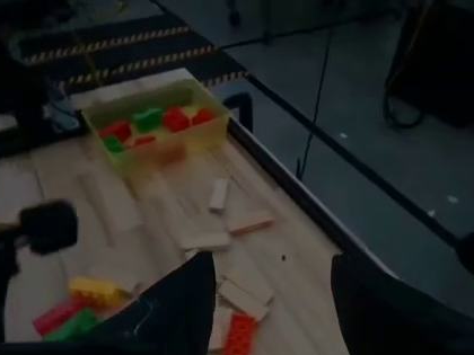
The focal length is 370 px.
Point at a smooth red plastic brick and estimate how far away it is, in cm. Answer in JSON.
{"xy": [243, 326], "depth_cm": 46.9}
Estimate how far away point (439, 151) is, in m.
2.145
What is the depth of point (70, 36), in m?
3.210
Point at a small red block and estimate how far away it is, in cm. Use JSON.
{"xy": [50, 321], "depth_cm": 45.8}
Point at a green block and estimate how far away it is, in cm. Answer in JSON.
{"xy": [147, 120], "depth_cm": 78.5}
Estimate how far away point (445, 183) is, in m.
1.949
